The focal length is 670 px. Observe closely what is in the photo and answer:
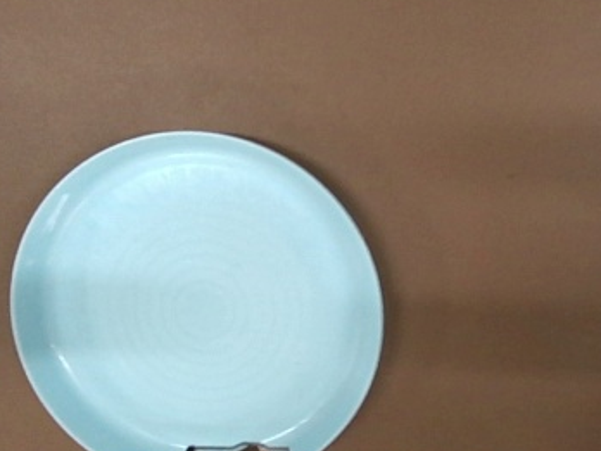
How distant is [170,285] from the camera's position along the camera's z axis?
348mm

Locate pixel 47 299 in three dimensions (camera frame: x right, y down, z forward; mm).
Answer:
(-128, 38, 351)

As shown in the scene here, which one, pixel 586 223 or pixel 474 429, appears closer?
pixel 586 223

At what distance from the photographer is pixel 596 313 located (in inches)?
13.08

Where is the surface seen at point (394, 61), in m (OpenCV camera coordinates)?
(0.046, -0.079, 0.323)

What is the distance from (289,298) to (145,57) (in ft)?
0.448

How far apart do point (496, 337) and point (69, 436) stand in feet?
0.779

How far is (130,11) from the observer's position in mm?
332

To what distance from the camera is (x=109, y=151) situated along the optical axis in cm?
32.4

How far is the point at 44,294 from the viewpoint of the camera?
0.350 m

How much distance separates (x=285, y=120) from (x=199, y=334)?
118mm

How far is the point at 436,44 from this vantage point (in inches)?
12.58

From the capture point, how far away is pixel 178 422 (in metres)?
0.361

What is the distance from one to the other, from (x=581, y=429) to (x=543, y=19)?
213 mm

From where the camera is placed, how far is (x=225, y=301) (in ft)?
1.136

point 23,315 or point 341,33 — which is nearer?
point 341,33
